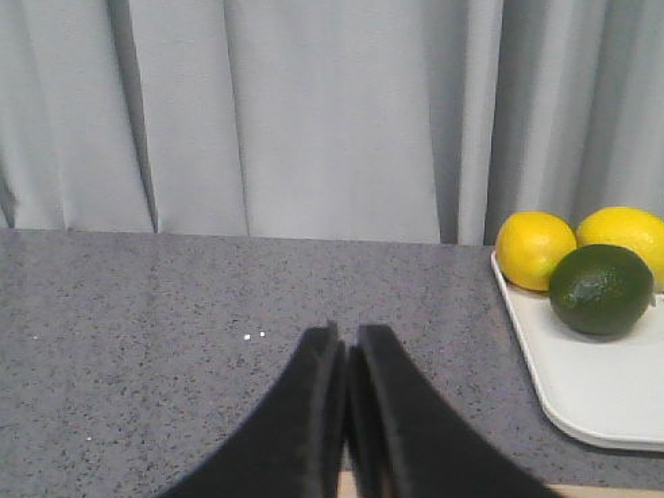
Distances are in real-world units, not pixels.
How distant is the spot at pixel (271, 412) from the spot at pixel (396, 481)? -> about 22 millimeters
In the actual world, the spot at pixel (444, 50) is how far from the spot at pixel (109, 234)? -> about 366 millimeters
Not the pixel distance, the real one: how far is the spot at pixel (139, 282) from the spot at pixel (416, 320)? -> about 235 millimeters
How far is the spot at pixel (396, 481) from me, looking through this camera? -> about 72 millimeters
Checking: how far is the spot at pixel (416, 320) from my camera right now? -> about 520 millimeters
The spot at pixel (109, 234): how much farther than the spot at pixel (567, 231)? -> about 115 millimeters
